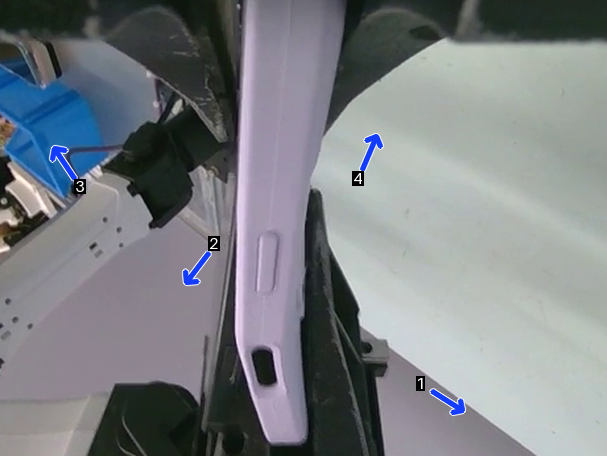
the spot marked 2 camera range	82.2 centimetres
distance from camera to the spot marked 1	72.9 centimetres
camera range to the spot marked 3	81.0 centimetres
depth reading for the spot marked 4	45.4 centimetres
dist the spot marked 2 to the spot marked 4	47.6 centimetres
